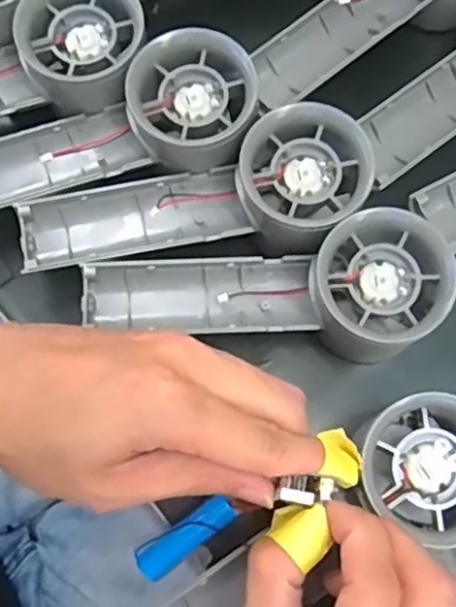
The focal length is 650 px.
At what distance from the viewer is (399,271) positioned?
0.911 ft

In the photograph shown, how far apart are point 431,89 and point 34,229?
8.01 inches

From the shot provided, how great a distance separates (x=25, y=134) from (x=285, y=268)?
0.456 feet

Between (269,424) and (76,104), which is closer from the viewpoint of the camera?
(269,424)

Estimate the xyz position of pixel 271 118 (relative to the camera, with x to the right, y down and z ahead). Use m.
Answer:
(0.019, -0.081, 0.286)

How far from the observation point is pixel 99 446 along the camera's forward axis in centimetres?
21.5

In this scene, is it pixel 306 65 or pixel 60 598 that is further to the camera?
pixel 60 598

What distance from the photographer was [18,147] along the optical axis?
316mm

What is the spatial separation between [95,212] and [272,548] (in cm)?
17.0

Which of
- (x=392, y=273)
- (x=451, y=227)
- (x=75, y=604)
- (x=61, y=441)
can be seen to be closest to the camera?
(x=61, y=441)

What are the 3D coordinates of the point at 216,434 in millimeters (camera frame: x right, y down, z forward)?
(-4, 44, 218)

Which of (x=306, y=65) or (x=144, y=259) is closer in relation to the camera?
(x=144, y=259)

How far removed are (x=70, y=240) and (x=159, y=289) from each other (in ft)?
0.16

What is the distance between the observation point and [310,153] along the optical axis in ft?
0.96

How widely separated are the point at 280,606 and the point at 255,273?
14.0 cm

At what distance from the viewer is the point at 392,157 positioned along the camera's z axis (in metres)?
0.32

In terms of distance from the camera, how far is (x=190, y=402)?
0.696ft

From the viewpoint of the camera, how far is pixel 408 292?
0.28 m

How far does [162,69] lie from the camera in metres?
0.30

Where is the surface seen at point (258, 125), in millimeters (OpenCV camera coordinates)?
(13, -78, 285)

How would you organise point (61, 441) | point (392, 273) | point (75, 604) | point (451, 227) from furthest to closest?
point (75, 604)
point (451, 227)
point (392, 273)
point (61, 441)

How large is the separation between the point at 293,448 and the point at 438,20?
0.802 ft

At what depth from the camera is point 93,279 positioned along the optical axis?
0.977ft
